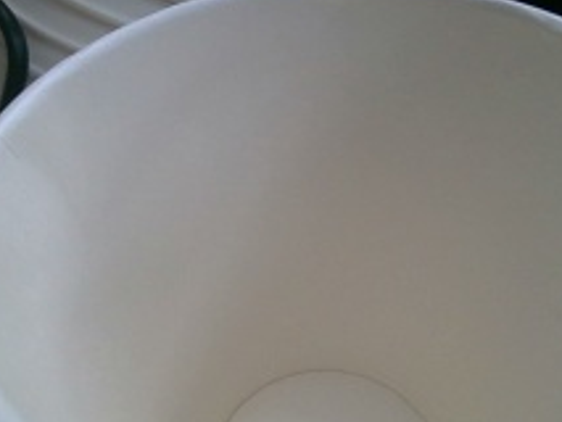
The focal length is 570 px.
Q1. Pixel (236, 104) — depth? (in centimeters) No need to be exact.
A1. ~10 cm

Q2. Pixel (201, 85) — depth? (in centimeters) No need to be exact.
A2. ~10 cm

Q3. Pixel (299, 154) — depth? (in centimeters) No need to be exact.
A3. ~11 cm

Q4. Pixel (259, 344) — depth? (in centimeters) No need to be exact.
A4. ~13 cm

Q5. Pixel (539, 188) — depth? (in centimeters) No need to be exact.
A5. ~9 cm

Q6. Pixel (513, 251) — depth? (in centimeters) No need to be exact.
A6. ~10 cm

